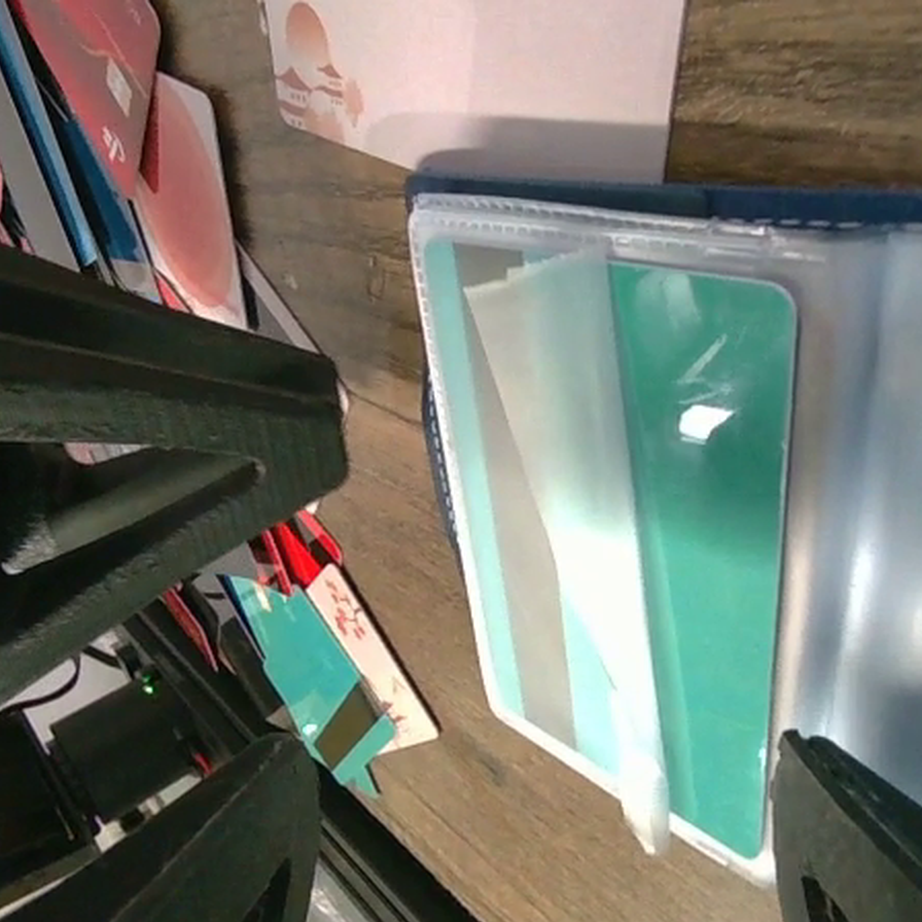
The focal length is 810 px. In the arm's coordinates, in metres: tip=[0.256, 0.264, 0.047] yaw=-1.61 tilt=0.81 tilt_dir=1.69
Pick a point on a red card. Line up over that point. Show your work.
Red card: pixel (95, 42)
Where the gripper would land: (670, 685)
Gap right in the image ≈ -0.178 m
Gap up in the image ≈ 0.073 m
Image right, in the arm's axes = (cos(yaw), sin(yaw)) = (cos(-1.61), sin(-1.61)) = (-0.039, -0.999)
Image up, in the arm's axes = (-sin(yaw), cos(yaw)) = (0.999, -0.039)
Move = gap right × image right + gap up × image up = -0.178 × (-0.039, -0.999) + 0.073 × (0.999, -0.039) = (0.080, 0.175) m
New position = tip + move = (0.256, 0.264) + (0.080, 0.175) = (0.336, 0.439) m
Distance to move = √(0.080² + 0.175²) = 0.192 m
Lined up already (within 0.02 m)? 0.192 ≥ 0.02, so no
